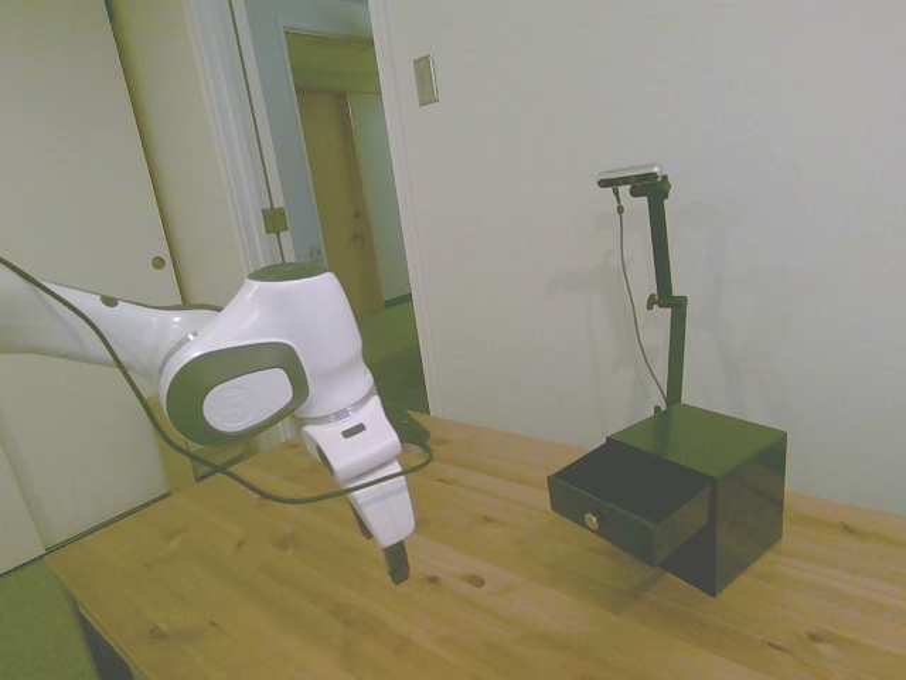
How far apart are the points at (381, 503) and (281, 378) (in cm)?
14.2
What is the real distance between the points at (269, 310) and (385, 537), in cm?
22.5
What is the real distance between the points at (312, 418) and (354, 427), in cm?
3.9
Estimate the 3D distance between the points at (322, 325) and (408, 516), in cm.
19.0
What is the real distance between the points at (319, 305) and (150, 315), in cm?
17.0
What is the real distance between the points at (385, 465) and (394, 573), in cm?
15.3
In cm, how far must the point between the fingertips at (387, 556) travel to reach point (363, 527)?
4.6
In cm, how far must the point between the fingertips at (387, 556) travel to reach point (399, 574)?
5.1
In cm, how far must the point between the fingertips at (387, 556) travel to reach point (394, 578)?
5.1
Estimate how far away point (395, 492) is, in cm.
49.9
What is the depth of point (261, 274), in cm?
47.5
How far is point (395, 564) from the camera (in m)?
0.579
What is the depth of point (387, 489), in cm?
49.6
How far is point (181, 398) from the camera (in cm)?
43.1
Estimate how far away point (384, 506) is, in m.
0.496
